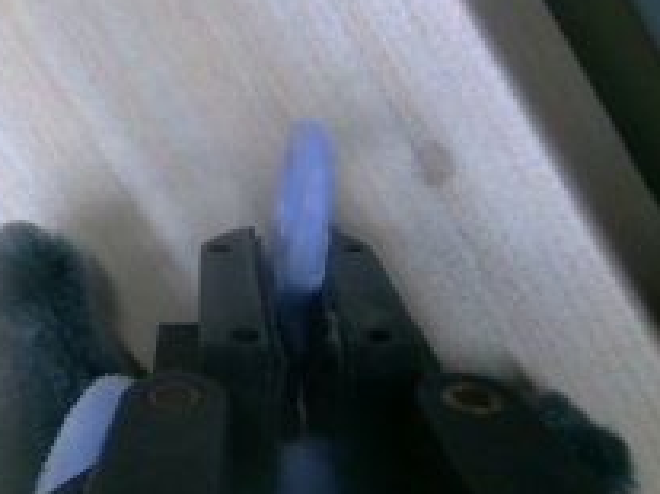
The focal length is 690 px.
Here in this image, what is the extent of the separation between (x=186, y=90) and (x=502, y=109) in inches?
1.88

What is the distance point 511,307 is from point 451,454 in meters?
0.053

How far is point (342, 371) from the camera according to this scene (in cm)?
7.7

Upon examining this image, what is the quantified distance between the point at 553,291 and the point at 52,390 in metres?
0.078

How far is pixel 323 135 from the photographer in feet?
0.344

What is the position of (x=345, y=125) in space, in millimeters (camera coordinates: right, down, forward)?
(2, -19, 108)

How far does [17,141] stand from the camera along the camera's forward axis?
10.8 cm

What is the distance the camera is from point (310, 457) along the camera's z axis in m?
0.088

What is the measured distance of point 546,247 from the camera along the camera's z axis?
0.367 ft

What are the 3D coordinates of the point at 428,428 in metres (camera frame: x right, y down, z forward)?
(0.009, 0.018, 0.069)

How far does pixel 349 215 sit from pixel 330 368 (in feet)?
0.115

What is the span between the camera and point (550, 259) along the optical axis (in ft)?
0.368

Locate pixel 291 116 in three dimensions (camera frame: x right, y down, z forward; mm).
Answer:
(-6, -20, 107)

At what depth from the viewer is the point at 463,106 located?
0.353 feet

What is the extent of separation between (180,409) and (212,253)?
0.086 ft

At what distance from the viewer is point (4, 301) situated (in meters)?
0.102

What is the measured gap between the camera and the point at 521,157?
0.358 feet
